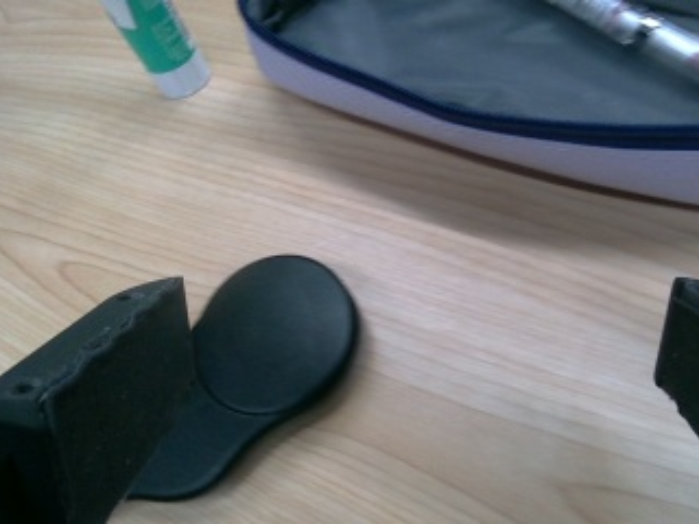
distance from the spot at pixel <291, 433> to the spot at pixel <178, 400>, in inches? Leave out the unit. 2
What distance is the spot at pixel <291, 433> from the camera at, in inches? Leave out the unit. 5
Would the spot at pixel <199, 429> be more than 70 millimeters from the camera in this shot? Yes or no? yes
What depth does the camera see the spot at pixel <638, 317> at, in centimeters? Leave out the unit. 13
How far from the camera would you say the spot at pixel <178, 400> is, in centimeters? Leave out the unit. 8
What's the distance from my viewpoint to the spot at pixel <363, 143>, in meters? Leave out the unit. 0.19
